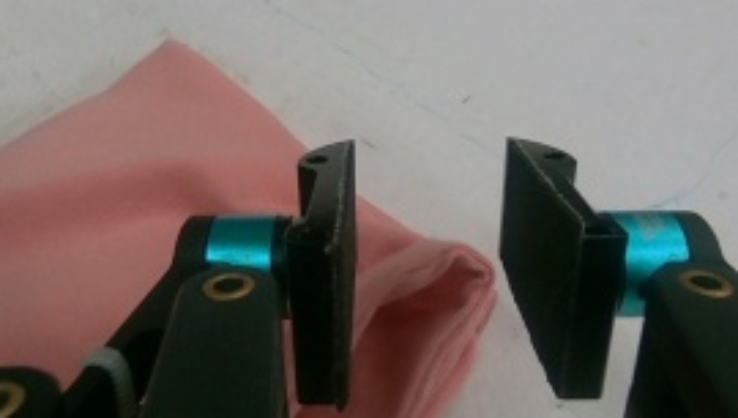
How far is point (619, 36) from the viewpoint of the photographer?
0.734ft

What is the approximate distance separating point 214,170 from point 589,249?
0.130 metres

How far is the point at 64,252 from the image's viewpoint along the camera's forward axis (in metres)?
0.169

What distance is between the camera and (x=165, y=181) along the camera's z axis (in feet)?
0.595

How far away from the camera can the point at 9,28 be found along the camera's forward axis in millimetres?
231

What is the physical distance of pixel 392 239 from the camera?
0.572 feet

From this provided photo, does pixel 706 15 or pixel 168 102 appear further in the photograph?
pixel 706 15

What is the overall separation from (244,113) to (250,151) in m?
0.017

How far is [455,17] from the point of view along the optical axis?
0.230 meters

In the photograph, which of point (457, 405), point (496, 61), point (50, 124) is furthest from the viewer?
point (496, 61)

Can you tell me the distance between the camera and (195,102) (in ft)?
0.663

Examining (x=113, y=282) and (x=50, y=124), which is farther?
(x=50, y=124)

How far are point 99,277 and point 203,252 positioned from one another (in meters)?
0.101

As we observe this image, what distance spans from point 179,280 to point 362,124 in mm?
132

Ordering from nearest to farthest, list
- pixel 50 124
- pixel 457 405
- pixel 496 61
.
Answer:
1. pixel 457 405
2. pixel 50 124
3. pixel 496 61

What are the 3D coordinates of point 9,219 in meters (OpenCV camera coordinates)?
(-0.102, 0.003, 0.168)

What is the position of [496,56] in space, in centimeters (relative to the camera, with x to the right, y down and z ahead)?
(4.7, -5.7, 21.9)

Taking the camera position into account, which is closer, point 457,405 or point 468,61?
point 457,405

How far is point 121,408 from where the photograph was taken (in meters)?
0.066

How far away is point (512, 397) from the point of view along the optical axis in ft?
0.502

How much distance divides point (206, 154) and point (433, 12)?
108 millimetres

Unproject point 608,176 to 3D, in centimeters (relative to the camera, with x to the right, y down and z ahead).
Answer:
(7.7, -1.1, 19.0)
